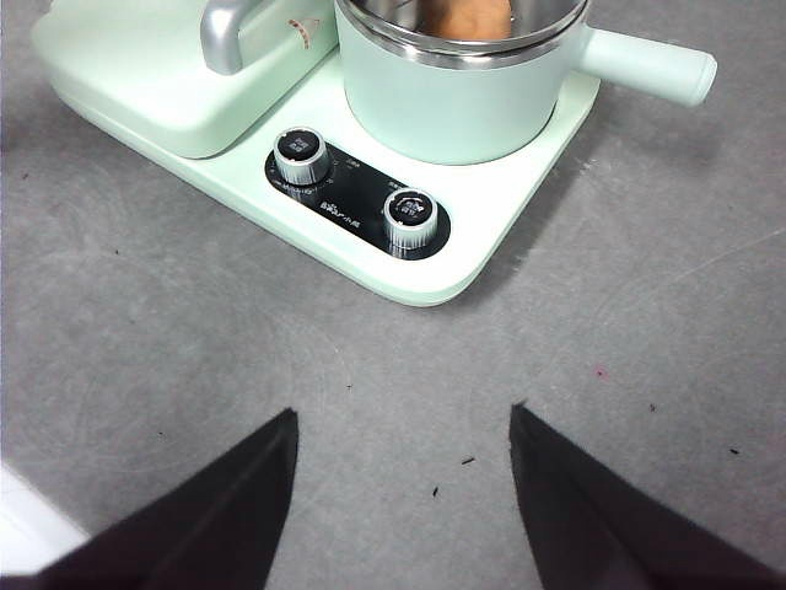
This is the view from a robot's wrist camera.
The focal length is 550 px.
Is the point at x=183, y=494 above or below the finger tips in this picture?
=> The point at x=183, y=494 appears below the finger tips in the picture.
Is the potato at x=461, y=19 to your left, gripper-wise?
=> No.
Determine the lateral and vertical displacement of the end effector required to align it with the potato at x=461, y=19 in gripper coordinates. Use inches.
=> Right by 1 inch; up by 4 inches.
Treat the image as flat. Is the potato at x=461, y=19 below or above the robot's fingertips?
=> The potato at x=461, y=19 appears above the robot's fingertips in the image.
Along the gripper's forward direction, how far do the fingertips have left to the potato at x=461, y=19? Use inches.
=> 10 inches.
